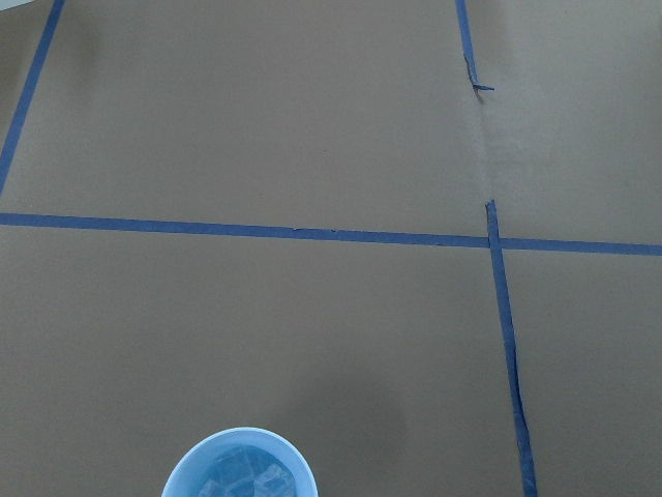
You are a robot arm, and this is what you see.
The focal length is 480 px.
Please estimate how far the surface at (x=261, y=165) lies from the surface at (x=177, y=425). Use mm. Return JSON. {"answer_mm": 213}
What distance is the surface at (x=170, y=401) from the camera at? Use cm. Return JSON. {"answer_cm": 32.7}
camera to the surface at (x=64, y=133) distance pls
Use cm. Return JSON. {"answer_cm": 40.2}
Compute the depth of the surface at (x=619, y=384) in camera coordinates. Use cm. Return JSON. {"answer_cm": 36.3}
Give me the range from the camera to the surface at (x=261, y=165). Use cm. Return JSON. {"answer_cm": 40.9}
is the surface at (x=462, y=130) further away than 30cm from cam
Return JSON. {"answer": true}
